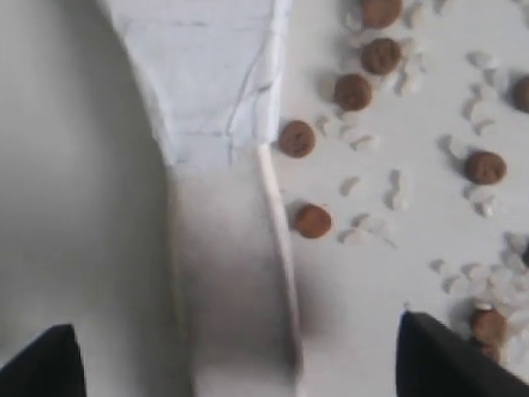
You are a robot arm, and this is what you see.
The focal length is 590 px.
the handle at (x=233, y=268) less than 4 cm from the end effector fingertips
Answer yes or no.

yes

